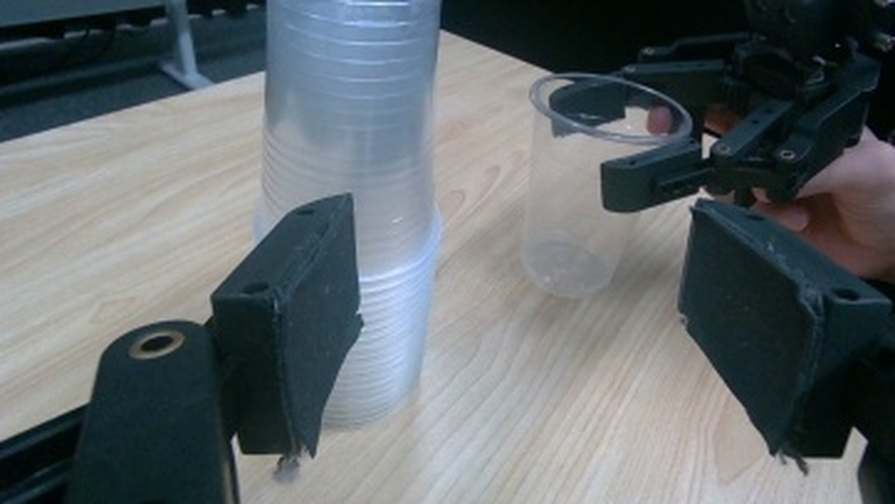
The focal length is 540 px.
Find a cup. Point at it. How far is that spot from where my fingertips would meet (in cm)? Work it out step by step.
Where the fingertips would meet: pixel (517, 253), depth ≈ 11.4 cm
Cup: pixel (582, 240), depth ≈ 25.1 cm
Ahead = object depth − fingertip depth = 25.1 − 11.4 = 13.7 cm
Right of the fingertips ≈ 4.2 cm
Down from the fingertips ≈ 0.3 cm
Straight-line distance = √(ahead² + right² + down²) = √(13.7² + 4.2² + 0.3²) = 14.3 cm
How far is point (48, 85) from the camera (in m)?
1.544
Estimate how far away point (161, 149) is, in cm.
38.4
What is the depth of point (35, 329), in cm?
25.2
